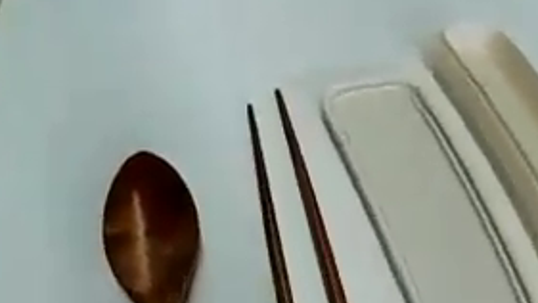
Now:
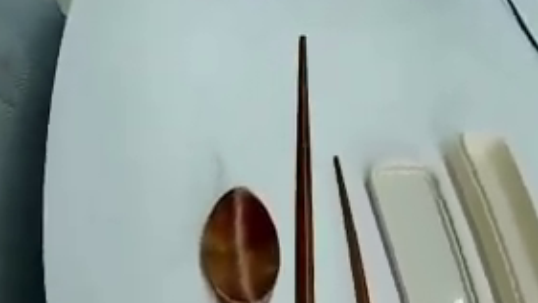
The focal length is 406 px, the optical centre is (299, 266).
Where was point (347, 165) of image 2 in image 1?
[294, 96]
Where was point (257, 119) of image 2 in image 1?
[178, 74]
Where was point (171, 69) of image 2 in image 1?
[87, 52]
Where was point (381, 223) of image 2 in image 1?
[347, 157]
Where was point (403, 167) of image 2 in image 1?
[369, 85]
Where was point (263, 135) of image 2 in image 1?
[185, 88]
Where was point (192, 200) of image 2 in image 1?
[104, 181]
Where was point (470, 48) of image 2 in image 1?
out of view
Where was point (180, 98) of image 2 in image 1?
[95, 77]
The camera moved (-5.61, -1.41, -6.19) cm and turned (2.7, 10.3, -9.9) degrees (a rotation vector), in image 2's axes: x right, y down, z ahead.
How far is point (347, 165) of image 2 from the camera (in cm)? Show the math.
Same point in image 1: (294, 96)
Lens distortion: too large to triangulate
Estimated depth ≈ 26.1 cm
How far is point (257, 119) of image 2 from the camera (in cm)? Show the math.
Same point in image 1: (178, 74)
Lens distortion: too large to triangulate
Estimated depth ≈ 25.4 cm
